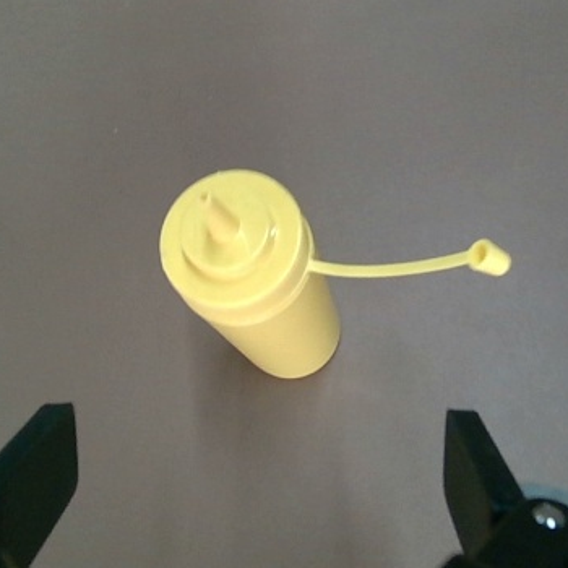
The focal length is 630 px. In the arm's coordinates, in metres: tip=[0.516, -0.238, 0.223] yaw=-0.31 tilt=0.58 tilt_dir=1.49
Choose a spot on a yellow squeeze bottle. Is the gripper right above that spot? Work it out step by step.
Yellow squeeze bottle: pixel (236, 244)
Where the gripper would land: (343, 459)
Error right in the picture ≈ -0.024 m
Error up in the picture ≈ 0.070 m
Picture right, in the arm's axes = (cos(yaw), sin(yaw)) = (cos(-0.31), sin(-0.31)) = (0.952, -0.305)
Picture up, in the arm's axes = (-sin(yaw), cos(yaw)) = (0.305, 0.952)
Move = error right × picture right + error up × picture up = -0.024 × (0.952, -0.305) + 0.070 × (0.305, 0.952) = (-0.001, 0.074) m
Goal = tip + move = (0.516, -0.238) + (-0.001, 0.074) = (0.515, -0.164) m
Distance to move = √((-0.001)² + 0.074²) = 0.074 m
Lined up (within 0.02 m)? 0.074 ≥ 0.02, so no
